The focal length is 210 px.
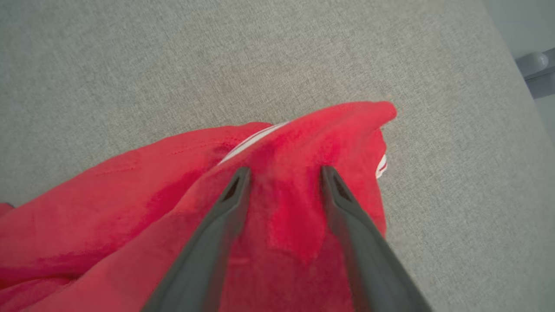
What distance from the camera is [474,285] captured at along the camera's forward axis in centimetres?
16.2

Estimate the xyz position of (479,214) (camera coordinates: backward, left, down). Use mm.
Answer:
(-165, -162, 48)

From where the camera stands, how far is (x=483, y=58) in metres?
0.18

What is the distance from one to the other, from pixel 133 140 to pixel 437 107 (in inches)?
8.80

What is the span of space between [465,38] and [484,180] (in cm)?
12.2

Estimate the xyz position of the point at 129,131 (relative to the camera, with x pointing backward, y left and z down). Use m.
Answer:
(-0.140, 0.098, -0.016)

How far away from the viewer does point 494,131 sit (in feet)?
0.57

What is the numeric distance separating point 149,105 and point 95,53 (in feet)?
0.17

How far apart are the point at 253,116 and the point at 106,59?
10.6 cm

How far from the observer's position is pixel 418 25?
167mm

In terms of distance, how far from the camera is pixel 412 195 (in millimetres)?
156

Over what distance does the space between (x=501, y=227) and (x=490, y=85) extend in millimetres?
122

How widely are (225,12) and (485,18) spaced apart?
0.23 metres

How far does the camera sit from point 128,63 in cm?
14.1

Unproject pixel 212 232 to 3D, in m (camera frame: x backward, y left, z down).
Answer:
(-0.070, 0.021, 0.026)

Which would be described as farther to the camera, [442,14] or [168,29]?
[442,14]

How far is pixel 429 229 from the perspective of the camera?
15.7cm

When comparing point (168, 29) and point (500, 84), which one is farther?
point (500, 84)

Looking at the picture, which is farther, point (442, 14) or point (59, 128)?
point (442, 14)

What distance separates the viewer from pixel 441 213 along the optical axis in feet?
0.52

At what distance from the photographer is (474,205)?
0.16 m
